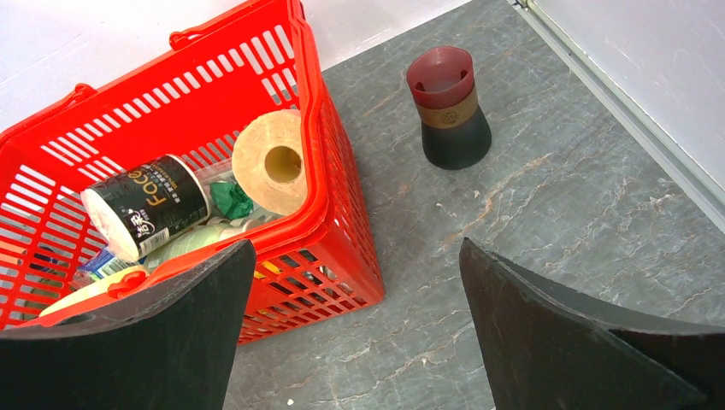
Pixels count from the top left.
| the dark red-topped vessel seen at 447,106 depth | 15.7 in |
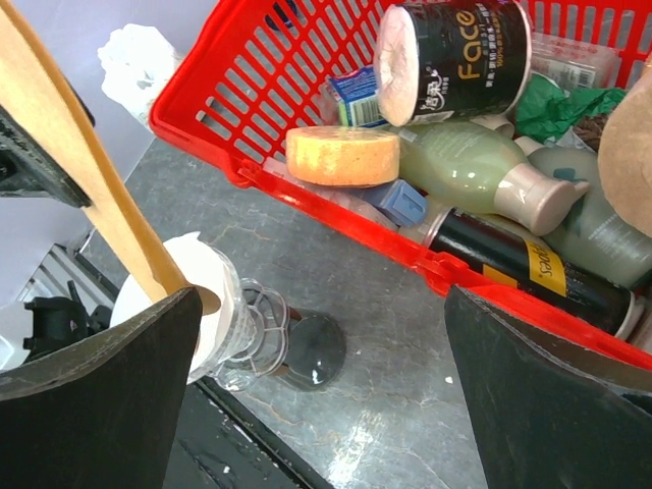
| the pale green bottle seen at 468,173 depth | 14.9 in |
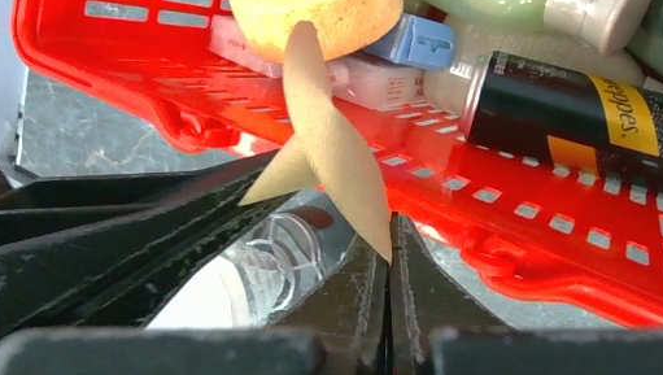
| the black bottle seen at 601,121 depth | 11.1 in |
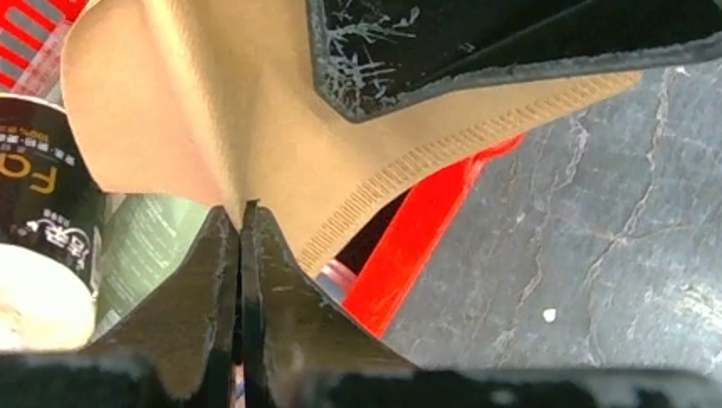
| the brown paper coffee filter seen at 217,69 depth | 5.2 in |
